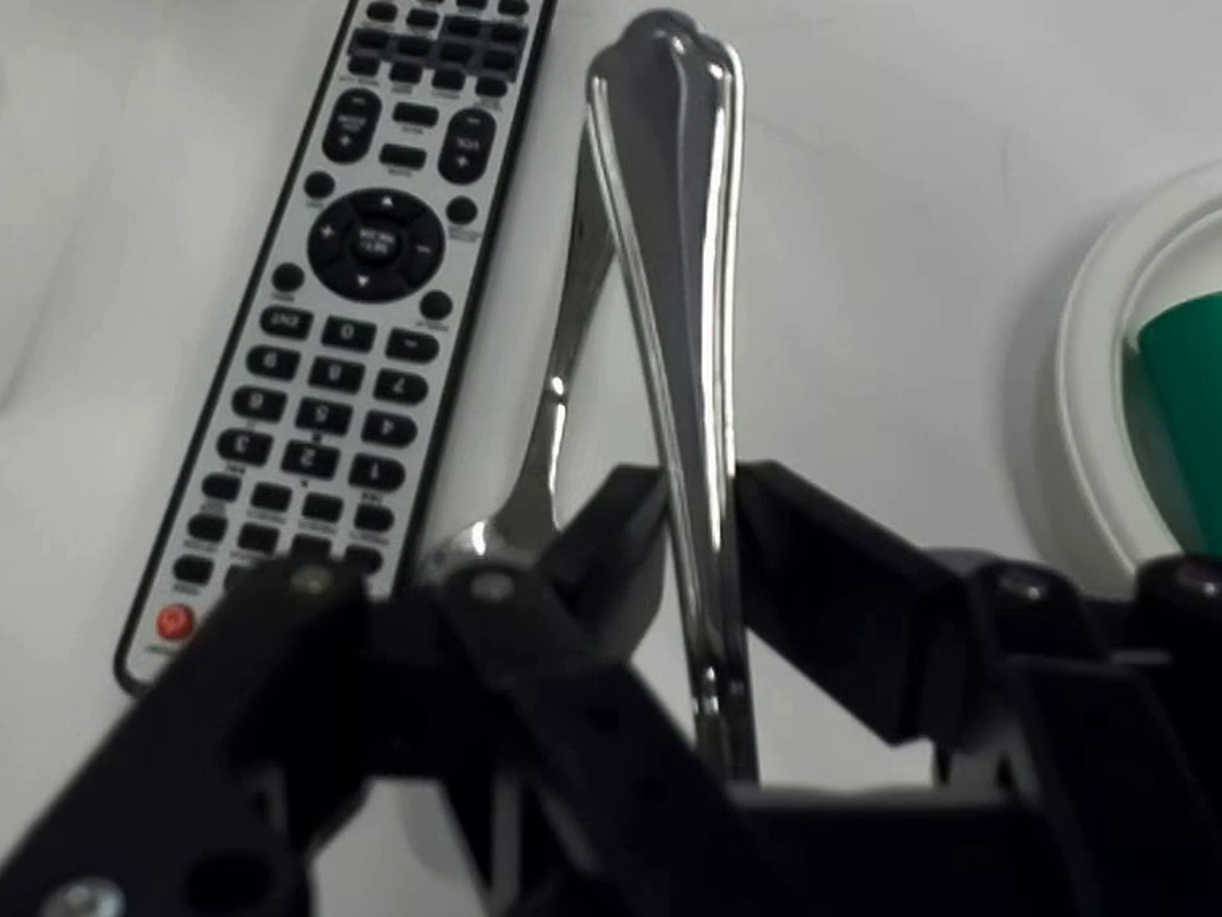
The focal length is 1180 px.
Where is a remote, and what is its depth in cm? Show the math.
Location: (315, 446)
Edges: (248, 285), (461, 361)
Size in pixels = √((461 − 248)² + (361 − 285)²) = 226 px
Real size ≈ 4.9 cm
Distance from the camera = focal length × real size ÷ size in pixels = 1180 × 4.9 ÷ 226 = 25.6 cm
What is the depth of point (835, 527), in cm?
13.9
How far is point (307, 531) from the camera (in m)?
0.228
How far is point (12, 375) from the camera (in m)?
0.265
